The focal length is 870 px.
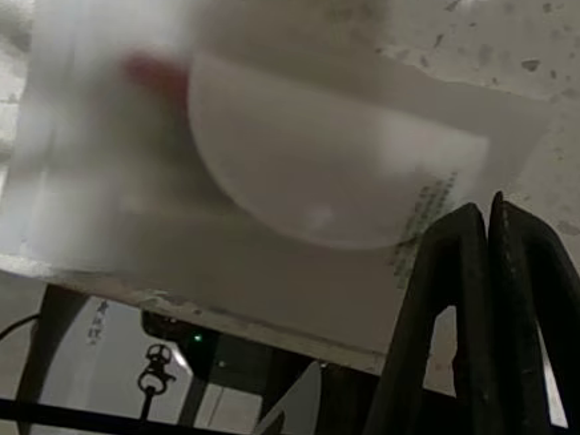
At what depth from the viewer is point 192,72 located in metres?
0.17

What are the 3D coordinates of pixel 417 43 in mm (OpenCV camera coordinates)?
(25, -34, 170)

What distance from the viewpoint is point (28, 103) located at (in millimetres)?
174

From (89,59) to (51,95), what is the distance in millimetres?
11

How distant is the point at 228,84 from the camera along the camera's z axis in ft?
0.55

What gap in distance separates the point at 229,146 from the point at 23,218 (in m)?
0.05

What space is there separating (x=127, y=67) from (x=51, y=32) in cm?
1.4

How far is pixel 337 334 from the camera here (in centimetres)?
19.9

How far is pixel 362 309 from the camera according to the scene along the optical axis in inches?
7.69

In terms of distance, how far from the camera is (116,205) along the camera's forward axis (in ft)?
0.61

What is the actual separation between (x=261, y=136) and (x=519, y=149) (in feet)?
0.17

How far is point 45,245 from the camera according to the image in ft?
0.63

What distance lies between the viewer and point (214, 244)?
0.623 feet

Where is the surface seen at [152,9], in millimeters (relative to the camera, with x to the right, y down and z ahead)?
(-24, -37, 163)

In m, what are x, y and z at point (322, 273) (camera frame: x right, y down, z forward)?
(0.007, 0.012, 0.192)

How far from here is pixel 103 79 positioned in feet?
0.56
